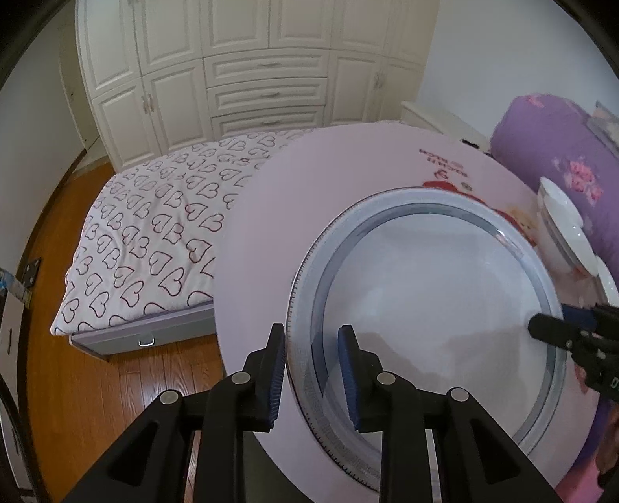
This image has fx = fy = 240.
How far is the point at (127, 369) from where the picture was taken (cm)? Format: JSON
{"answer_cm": 80.4}
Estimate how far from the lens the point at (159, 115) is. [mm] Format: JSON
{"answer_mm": 1235}
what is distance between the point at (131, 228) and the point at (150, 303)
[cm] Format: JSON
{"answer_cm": 37.4}
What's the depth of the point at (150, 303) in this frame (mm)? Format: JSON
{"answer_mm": 678}
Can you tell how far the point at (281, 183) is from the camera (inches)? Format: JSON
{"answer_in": 12.2}
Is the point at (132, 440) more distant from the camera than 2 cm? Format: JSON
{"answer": true}
